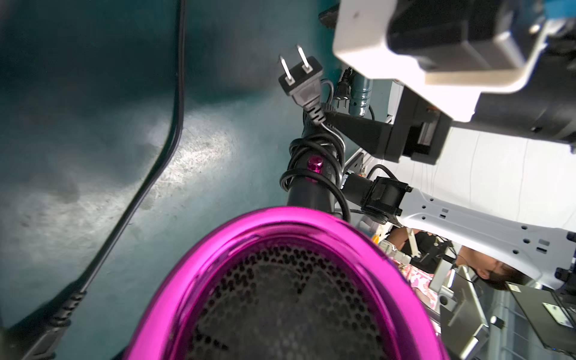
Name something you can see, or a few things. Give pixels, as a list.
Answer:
- black cord (304, 173)

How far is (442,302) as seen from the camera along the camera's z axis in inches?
26.87

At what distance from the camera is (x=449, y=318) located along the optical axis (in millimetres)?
647

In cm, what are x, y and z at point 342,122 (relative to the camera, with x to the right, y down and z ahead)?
(4.9, -4.0, 17.0)

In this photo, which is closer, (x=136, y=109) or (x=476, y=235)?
(x=136, y=109)

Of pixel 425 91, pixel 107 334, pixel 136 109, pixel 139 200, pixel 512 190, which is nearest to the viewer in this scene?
pixel 425 91

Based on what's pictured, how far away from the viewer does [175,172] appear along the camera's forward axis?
183mm

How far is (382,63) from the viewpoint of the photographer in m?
0.063

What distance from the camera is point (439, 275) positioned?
70.4 centimetres

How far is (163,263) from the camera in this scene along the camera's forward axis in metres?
0.207

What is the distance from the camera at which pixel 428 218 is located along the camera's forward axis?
367mm

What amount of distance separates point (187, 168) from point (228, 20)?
4.99 inches

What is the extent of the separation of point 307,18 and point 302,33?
0.054 feet

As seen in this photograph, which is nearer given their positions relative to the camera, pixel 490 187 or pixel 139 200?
pixel 139 200

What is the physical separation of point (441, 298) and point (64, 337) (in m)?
0.928

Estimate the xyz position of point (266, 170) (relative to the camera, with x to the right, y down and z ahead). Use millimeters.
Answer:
(-25, -4, 274)

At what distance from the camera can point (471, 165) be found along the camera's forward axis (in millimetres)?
559

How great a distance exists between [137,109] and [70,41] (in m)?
0.044
